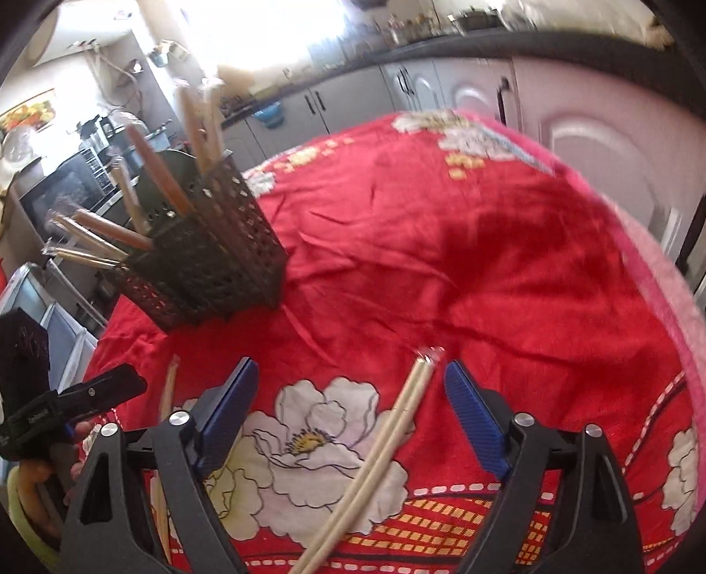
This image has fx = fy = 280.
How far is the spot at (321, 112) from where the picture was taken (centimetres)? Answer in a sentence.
The range from the camera to the spot at (321, 112) is 130.4cm.
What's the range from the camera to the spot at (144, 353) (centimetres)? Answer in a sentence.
The estimated depth of the spot at (144, 353) from the camera is 24.8cm.
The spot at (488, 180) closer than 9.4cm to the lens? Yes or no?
No
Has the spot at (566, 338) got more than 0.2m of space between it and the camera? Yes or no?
No
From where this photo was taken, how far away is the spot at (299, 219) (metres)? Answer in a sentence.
From the lens, the spot at (299, 219) is about 0.297m away.
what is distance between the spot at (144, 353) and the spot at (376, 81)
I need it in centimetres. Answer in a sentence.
Measured point to point, the spot at (144, 353) and the spot at (376, 81) are 157.7cm apart.
